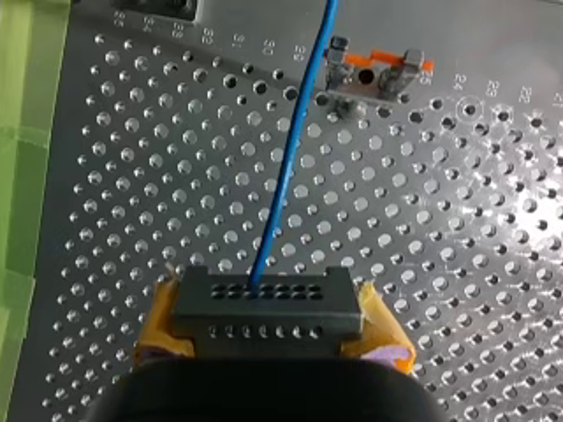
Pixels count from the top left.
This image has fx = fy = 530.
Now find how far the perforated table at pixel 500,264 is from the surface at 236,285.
My estimate is 26.4 centimetres.
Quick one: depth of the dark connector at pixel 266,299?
The dark connector at pixel 266,299 sits about 12.0 centimetres away.
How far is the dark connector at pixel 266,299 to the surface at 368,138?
The distance is about 23.8 centimetres.
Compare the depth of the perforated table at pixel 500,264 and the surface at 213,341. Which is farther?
I'd go with the perforated table at pixel 500,264.
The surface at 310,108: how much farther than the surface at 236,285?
It's 21.6 centimetres farther away.
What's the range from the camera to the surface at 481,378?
Maybe 35.3 centimetres.
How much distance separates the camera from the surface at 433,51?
It's roughly 33.3 centimetres from the lens.
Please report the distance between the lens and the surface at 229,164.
Close to 35.1 centimetres.
